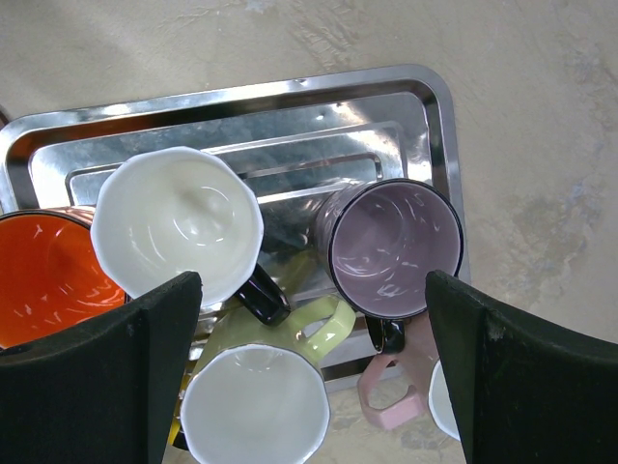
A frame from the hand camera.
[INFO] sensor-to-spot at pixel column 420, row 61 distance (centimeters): 31.1
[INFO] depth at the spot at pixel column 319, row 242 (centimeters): 27.2
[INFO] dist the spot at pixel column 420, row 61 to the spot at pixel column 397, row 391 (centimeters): 29.0
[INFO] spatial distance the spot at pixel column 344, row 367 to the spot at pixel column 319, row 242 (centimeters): 13.1
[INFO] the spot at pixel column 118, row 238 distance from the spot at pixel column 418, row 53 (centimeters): 26.7
